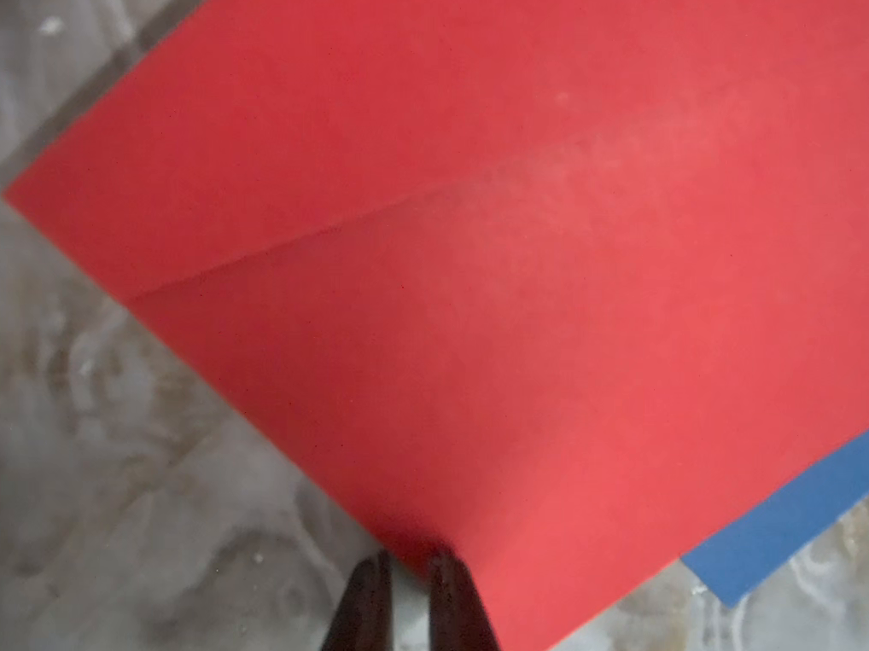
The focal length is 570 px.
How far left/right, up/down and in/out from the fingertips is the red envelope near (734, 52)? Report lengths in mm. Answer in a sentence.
I can touch the red envelope with my fingertips by moving 41 mm to the right, 77 mm up and 15 mm forward.
